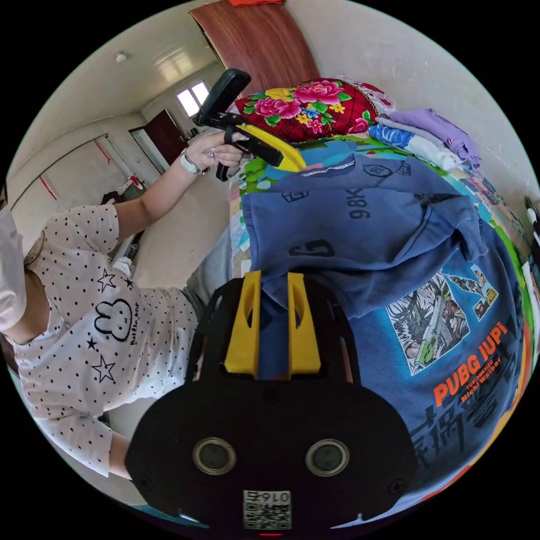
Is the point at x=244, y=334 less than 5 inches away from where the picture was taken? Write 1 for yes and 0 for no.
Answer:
1
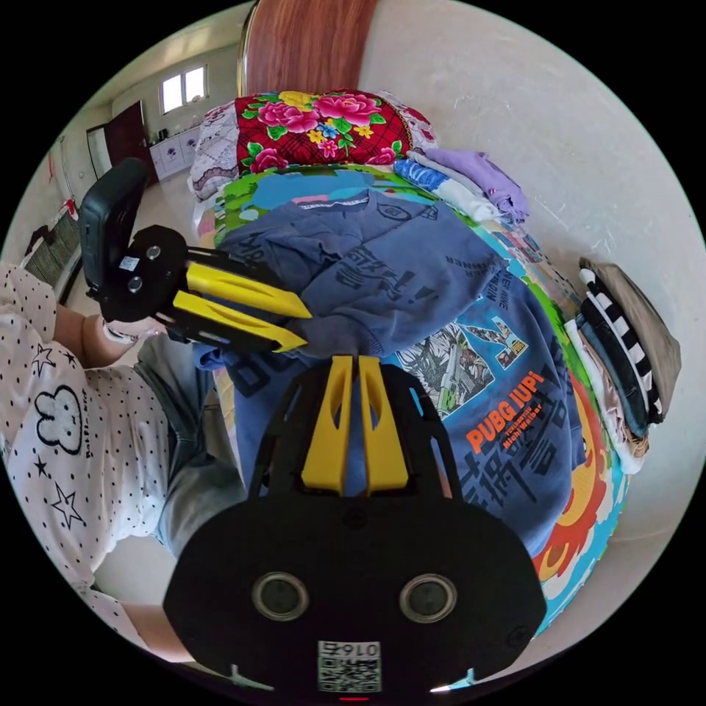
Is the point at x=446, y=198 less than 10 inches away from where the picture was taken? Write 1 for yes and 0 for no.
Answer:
0
